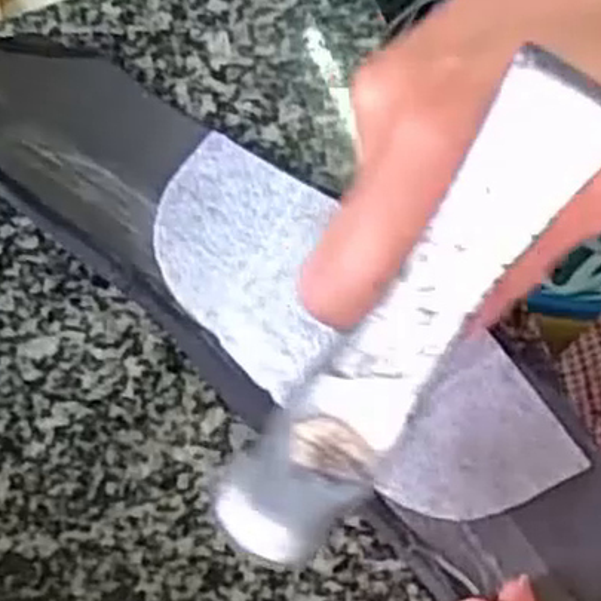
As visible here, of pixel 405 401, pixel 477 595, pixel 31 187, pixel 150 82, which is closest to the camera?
pixel 405 401

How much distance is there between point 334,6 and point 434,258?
0.224 metres

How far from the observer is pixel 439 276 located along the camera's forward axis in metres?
0.190

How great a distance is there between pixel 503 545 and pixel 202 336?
0.108 meters

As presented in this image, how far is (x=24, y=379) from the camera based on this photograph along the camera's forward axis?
0.336 m

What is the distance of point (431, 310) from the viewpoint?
7.57 inches

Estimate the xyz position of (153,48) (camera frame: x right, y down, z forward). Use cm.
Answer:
(-5.2, -8.9, 38.4)

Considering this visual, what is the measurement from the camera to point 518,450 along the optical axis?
316 mm

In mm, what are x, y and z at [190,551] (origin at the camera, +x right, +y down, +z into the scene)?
(-32, 73, 315)

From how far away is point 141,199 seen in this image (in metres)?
0.355

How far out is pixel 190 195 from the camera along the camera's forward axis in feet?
1.165

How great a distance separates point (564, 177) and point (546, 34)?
0.225 ft

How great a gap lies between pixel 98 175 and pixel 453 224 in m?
0.195

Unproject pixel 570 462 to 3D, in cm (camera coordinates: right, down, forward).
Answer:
(7.9, 4.7, 31.6)

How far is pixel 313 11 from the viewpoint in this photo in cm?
39.0

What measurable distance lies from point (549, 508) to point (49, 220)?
17.5 cm

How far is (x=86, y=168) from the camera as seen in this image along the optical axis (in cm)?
35.5

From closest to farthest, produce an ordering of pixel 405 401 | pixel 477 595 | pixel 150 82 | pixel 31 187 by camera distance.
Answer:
pixel 405 401, pixel 477 595, pixel 31 187, pixel 150 82

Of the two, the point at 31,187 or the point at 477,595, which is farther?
the point at 31,187

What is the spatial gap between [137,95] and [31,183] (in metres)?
0.053

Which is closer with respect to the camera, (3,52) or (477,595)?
(477,595)

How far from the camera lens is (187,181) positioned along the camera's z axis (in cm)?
35.7
